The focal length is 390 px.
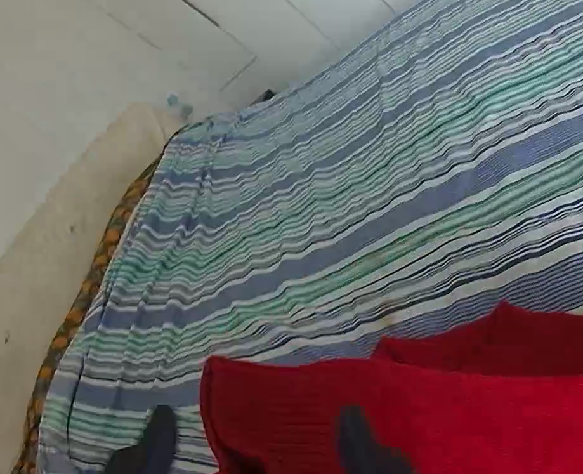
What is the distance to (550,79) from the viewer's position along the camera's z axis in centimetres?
46.5

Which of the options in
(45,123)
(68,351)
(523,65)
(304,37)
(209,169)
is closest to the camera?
(523,65)

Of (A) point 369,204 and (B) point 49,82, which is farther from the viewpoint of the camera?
(B) point 49,82

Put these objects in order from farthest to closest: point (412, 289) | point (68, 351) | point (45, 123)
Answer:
1. point (45, 123)
2. point (68, 351)
3. point (412, 289)

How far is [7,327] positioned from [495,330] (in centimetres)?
118.2

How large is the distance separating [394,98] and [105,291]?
87.4 cm

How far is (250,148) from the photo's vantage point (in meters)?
1.276

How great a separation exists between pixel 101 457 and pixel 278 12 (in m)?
2.112

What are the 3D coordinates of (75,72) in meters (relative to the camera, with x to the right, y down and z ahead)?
(-1.051, -0.899, 1.660)

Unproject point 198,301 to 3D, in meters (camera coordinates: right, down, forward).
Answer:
(-0.212, 0.145, 0.869)

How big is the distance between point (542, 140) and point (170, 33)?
2210mm

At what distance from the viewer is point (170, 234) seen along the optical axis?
3.477 ft

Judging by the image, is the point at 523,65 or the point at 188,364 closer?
the point at 523,65

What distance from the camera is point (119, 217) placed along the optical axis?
1213mm

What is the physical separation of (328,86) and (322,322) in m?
0.948

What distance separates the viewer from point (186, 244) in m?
1.021

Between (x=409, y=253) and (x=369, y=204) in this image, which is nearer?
(x=409, y=253)

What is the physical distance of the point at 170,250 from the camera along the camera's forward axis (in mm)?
1016

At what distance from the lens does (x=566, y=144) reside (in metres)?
0.382

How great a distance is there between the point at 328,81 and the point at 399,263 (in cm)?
96.1

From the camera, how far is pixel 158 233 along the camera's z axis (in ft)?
3.475

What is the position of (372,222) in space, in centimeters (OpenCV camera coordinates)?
(12.3, -2.5, 59.3)

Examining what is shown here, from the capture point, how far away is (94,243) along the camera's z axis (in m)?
1.163
